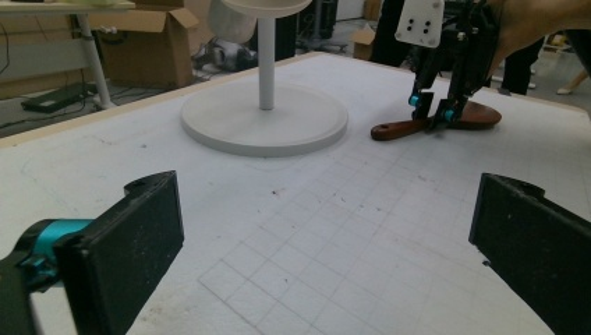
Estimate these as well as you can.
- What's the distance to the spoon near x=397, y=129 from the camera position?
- 360mm.
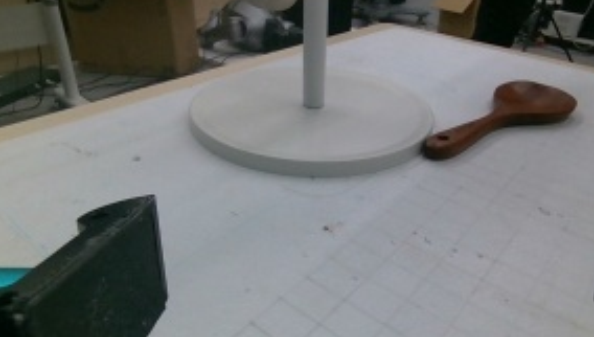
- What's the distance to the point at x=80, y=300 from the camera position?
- 65mm.
